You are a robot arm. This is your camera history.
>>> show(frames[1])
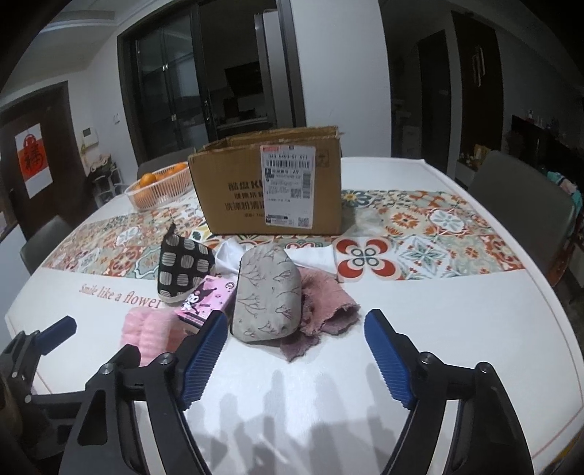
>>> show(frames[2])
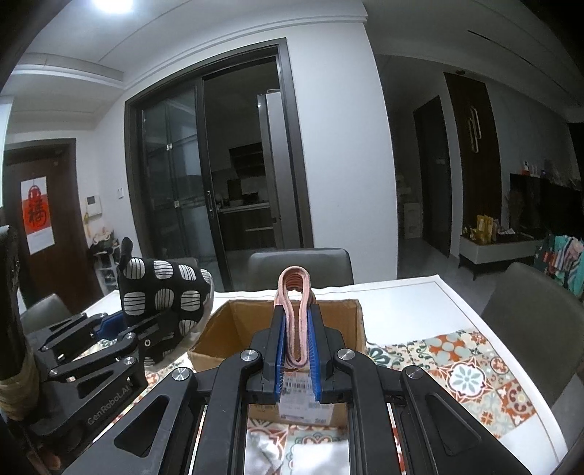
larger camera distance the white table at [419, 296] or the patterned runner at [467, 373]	The white table.
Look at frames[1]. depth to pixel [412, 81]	91 inches.
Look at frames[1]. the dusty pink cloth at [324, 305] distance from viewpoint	8 inches.
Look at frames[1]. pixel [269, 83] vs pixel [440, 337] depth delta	46 inches.
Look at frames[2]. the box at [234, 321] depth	15 inches.
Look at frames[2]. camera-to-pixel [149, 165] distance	62 inches.
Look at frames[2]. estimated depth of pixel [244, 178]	141 inches.
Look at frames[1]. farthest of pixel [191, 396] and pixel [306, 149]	Pixel [306, 149].
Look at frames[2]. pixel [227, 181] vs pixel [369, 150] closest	Pixel [369, 150].
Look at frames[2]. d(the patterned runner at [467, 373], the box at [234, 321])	18 inches.
